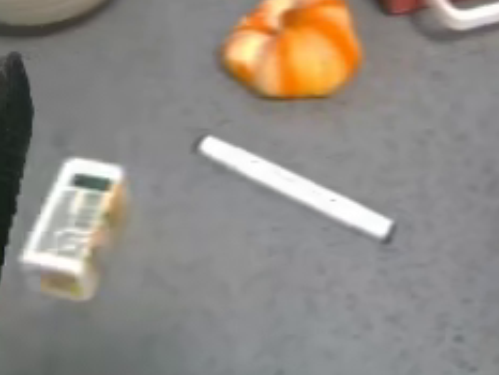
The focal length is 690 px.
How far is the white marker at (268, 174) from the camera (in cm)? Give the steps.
Actual span: about 14.4 cm
Edges: (201, 142), (391, 232)
Span in the image = sqrt((391 - 201)^2 + (232 - 142)^2) = 210 px
Depth = focal length * actual span / span in the image = 690 * 14.4 / 210 = 47.3 cm
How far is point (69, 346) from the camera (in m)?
0.42
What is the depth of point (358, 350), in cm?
41.6
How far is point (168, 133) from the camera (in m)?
0.52
